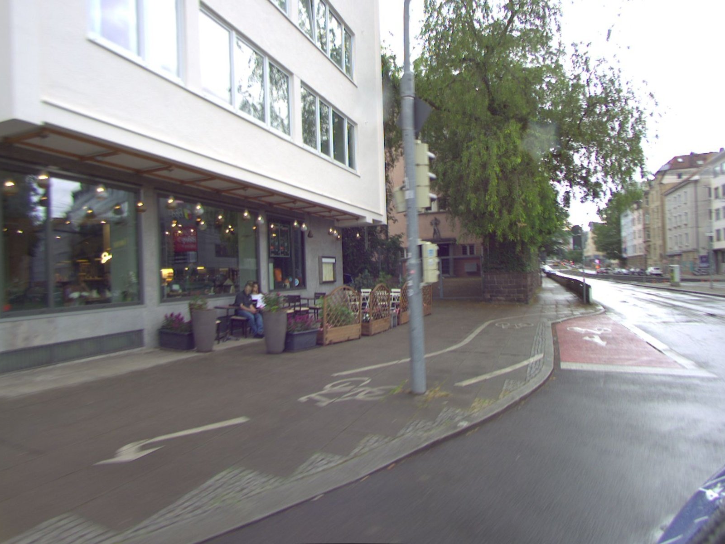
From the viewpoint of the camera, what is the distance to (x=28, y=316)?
6.47 meters

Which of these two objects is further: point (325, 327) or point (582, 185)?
point (582, 185)

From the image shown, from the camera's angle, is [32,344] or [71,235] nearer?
[32,344]

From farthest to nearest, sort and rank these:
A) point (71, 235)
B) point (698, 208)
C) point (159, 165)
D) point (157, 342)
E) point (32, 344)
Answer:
point (698, 208) > point (71, 235) > point (157, 342) > point (159, 165) > point (32, 344)

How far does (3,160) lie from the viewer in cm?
623

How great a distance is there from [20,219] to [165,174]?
7117 millimetres

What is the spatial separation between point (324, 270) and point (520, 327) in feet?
22.9

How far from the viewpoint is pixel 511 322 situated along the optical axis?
12748 mm

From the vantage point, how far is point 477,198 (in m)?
17.6

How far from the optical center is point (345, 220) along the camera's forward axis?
1654 centimetres

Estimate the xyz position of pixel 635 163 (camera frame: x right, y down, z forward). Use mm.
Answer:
(11547, -4420, 19220)

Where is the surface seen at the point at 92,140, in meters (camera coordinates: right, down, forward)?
(-3.88, -1.82, 6.36)

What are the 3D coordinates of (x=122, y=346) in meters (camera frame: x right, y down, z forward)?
(-4.31, 1.29, 8.01)

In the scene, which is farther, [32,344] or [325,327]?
[325,327]

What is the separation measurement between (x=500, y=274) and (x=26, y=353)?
1746cm

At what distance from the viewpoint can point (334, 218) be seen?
1657 cm

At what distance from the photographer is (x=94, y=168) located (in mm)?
7514

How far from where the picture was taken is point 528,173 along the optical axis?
16.8 meters

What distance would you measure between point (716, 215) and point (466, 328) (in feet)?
252

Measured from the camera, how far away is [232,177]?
922 cm

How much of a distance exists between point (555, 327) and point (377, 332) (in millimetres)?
4992

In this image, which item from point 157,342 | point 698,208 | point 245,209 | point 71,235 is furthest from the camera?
point 698,208

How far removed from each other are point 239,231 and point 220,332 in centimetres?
303
